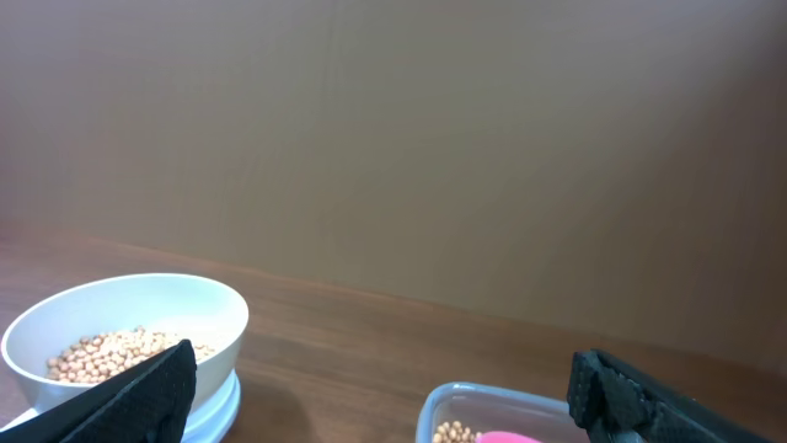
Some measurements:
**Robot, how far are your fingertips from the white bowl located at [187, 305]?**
About 370 mm.

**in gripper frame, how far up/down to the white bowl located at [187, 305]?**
Down by 173 mm.

